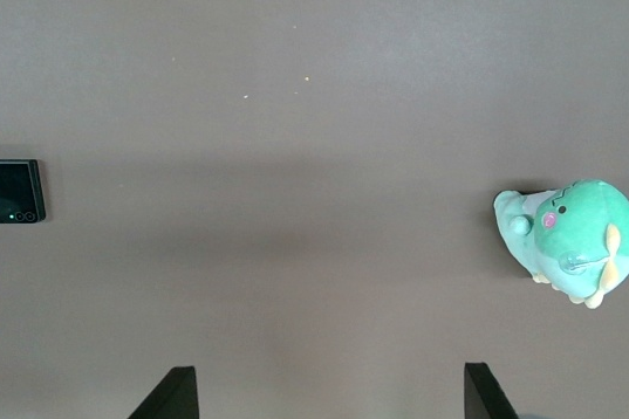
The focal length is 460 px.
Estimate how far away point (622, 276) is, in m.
0.447
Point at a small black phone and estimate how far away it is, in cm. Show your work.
Location: (13, 194)
Edge pixels: (14, 160), (14, 222)
Apparent size = 222 − 160 = 62 px
Physical size ≈ 8.3 cm
Depth = focal length × physical size / apparent size = 460 × 8.3 / 62 = 61.6 cm
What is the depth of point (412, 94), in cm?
57.2
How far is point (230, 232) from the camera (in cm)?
61.2
